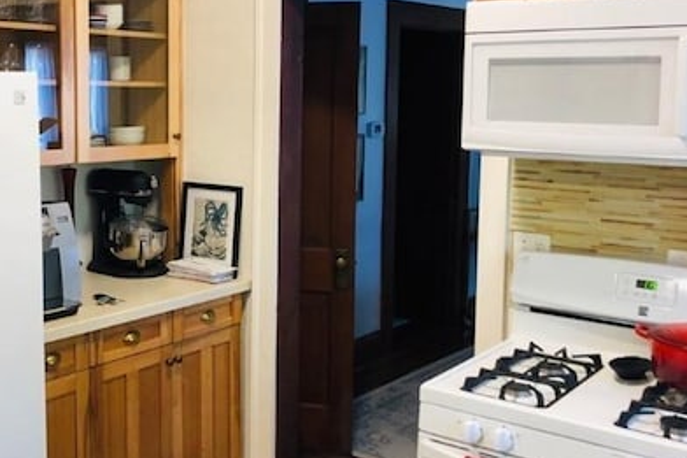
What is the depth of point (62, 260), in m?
2.873
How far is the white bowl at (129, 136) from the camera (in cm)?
343.9
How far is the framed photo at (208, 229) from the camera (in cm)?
349.6
